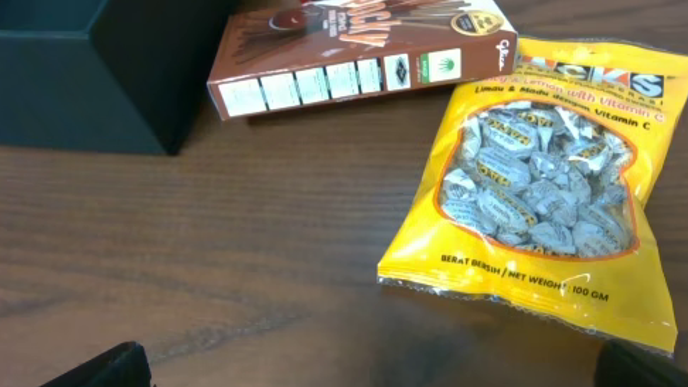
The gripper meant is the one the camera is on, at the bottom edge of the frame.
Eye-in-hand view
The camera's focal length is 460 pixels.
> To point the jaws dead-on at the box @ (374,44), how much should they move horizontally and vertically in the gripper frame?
right by 0.3 cm / up by 5.1 cm
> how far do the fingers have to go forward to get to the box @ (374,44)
15.9 cm
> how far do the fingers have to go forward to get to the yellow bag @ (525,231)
8.8 cm
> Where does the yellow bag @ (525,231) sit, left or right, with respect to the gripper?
right
